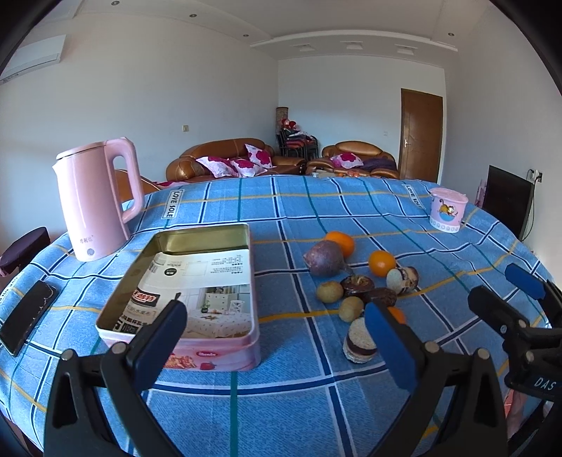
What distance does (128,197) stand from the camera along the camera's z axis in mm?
921

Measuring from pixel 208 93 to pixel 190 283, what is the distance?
321.2cm

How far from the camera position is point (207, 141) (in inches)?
108.20

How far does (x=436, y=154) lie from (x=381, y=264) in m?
4.43

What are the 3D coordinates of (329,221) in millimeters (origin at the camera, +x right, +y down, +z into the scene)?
(106, -36, 406)

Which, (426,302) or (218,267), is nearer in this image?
(426,302)

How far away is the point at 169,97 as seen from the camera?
1.99 meters

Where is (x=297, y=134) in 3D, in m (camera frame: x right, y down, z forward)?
(0.421, -1.977, 3.673)

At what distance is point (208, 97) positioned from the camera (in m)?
2.49

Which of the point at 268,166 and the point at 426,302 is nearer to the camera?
the point at 426,302

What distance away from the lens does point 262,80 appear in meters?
3.36

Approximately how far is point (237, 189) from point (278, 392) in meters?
0.42

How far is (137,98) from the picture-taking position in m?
1.62

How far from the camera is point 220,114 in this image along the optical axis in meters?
2.78

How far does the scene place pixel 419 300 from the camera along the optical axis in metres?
0.21

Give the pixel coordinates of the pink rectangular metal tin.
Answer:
[183,299]

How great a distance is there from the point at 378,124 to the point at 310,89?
5.104 ft

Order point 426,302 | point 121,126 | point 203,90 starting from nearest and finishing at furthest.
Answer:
point 426,302, point 121,126, point 203,90
